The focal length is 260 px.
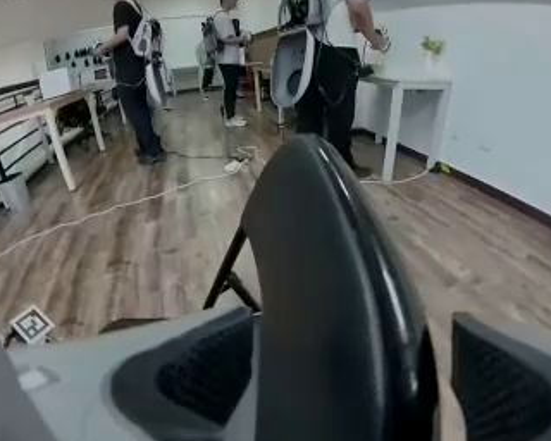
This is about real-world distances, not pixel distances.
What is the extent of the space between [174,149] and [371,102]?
2.203 m

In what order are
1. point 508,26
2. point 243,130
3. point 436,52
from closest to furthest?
point 508,26 < point 436,52 < point 243,130

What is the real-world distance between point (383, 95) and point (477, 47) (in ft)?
3.665

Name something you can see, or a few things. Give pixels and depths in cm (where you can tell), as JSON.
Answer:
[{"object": "backrest", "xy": [329, 331]}, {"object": "white table", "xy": [407, 83], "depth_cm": 136.3}]

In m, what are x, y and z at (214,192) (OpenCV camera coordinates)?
(-0.444, -0.199, 1.911)

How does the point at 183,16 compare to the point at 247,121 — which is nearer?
the point at 247,121

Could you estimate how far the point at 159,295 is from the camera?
3.811 feet

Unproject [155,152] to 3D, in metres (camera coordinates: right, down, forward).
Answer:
(-1.228, -0.649, 2.574)

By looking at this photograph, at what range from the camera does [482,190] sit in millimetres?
1504

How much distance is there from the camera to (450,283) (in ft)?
3.185

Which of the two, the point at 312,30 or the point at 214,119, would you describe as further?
the point at 214,119

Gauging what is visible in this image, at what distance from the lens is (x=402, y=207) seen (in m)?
1.501

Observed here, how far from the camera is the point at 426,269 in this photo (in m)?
1.067

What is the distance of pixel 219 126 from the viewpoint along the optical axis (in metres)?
3.505

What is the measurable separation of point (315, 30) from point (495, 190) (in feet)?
5.386

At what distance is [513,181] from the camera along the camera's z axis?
1242mm

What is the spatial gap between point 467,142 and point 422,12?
1.170 meters

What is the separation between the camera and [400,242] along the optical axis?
1.243 metres
